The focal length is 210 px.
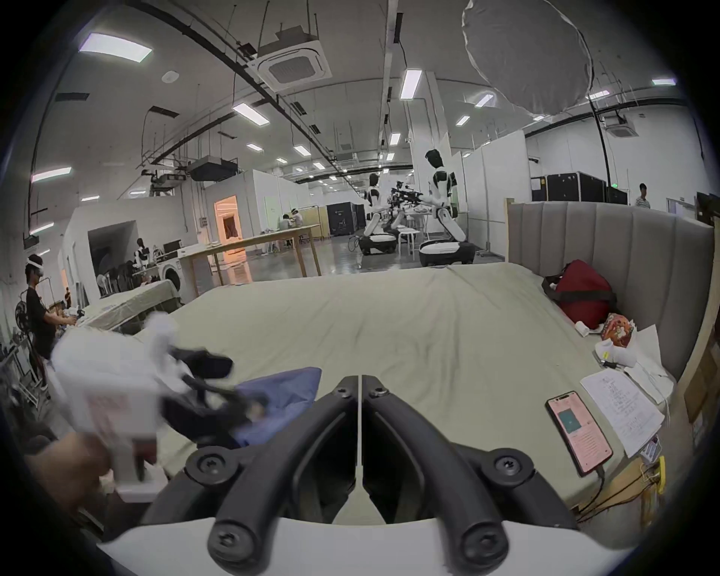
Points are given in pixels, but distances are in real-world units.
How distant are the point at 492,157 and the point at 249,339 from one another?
3.522m

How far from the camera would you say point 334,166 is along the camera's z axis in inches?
290.78

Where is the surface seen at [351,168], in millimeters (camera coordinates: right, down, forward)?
(-353, -4978, 7960)

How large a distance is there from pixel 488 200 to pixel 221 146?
28.695 ft

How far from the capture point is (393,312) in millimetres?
678

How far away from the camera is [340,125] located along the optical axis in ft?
22.491

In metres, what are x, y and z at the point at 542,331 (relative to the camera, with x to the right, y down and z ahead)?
(0.488, 0.116, 0.424)

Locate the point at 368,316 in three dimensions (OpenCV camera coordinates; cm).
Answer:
(2.7, 9.1, 67.5)

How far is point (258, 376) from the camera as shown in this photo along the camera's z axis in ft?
1.418

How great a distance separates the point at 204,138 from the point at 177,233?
3.585 meters

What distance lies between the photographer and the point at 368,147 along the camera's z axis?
7.539 meters

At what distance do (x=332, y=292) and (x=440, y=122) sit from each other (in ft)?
20.671

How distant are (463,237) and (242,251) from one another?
724.8cm

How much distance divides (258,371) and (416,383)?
1.192ft

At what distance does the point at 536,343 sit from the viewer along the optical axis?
393 millimetres

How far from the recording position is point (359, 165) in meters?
7.936

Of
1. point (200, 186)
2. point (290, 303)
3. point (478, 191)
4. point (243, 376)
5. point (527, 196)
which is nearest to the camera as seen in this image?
point (243, 376)

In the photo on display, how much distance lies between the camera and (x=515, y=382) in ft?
1.023

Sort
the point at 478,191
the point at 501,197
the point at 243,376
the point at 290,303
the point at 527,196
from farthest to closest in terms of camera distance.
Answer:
the point at 478,191
the point at 501,197
the point at 527,196
the point at 290,303
the point at 243,376

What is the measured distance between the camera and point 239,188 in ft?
20.062

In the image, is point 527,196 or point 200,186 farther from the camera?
point 200,186

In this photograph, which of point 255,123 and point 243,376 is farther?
point 255,123

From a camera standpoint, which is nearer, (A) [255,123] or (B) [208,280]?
(B) [208,280]
